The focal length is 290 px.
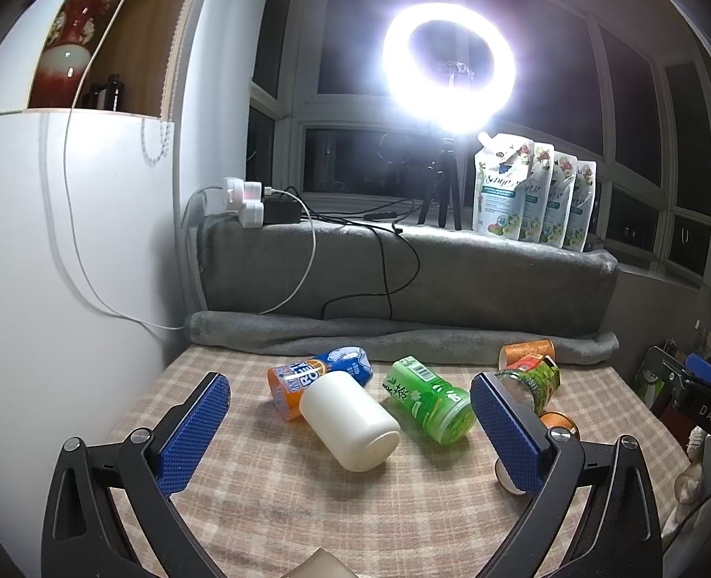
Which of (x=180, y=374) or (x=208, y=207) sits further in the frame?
(x=208, y=207)

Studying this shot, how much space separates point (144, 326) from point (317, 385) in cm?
30.9

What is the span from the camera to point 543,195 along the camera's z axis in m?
0.48

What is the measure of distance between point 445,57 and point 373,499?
2.280 feet

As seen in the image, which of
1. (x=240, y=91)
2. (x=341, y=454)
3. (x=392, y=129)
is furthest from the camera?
(x=392, y=129)

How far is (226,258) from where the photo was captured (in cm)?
43.8

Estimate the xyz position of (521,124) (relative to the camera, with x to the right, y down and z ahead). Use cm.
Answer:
(71.7, -71.2, 93.6)

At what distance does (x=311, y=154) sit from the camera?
1087 millimetres

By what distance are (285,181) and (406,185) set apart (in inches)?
19.50

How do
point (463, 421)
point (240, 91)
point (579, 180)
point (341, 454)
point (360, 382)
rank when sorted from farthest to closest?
1. point (240, 91)
2. point (579, 180)
3. point (360, 382)
4. point (463, 421)
5. point (341, 454)

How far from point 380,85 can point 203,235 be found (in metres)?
0.97

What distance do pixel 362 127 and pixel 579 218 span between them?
2.829 ft

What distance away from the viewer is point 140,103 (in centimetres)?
28.5

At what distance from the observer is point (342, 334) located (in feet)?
1.44

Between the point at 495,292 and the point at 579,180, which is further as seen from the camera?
the point at 579,180

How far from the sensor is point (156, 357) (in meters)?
0.39

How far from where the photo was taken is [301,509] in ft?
0.65

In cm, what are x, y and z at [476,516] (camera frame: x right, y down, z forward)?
(11.5, 21.3, 18.8)

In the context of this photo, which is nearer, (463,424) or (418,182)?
(463,424)

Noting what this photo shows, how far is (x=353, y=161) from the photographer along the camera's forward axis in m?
1.10

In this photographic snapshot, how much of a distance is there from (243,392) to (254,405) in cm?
2.9

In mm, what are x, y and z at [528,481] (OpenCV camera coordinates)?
(49, 54, 56)

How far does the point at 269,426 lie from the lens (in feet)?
0.96
